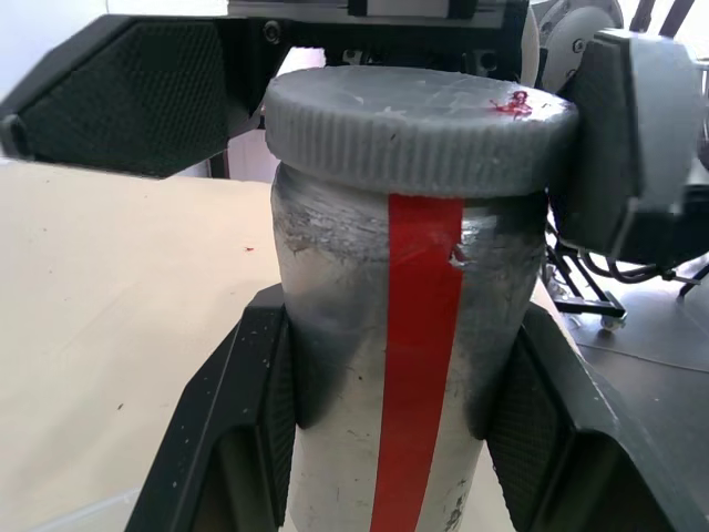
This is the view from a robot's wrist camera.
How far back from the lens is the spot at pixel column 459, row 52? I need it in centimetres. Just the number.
9
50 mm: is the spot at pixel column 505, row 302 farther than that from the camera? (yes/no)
yes
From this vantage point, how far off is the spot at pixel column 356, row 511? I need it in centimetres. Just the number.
8
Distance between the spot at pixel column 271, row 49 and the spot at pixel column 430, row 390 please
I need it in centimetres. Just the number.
8
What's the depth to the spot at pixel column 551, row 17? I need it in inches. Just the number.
8
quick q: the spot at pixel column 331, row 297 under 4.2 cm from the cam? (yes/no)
no
